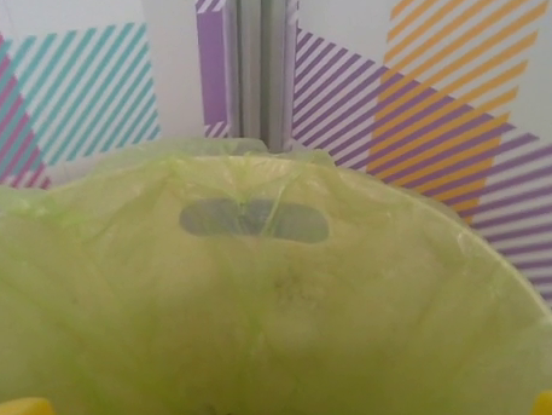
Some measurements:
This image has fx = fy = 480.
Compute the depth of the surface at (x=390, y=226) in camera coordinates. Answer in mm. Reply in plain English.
The estimated depth of the surface at (x=390, y=226) from the camera is 249 millimeters.

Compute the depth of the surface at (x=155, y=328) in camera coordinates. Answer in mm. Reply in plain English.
The estimated depth of the surface at (x=155, y=328) from the camera is 308 millimeters.

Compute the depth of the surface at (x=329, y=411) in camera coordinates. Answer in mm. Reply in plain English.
The estimated depth of the surface at (x=329, y=411) from the camera is 337 millimeters.

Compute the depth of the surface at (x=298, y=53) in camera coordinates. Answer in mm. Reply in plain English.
The estimated depth of the surface at (x=298, y=53) from the camera is 357 millimeters.

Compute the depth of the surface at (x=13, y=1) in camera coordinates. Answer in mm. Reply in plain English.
The estimated depth of the surface at (x=13, y=1) from the camera is 285 millimeters.

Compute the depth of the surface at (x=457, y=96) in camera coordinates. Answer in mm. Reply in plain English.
The estimated depth of the surface at (x=457, y=96) from the camera is 253 millimeters.

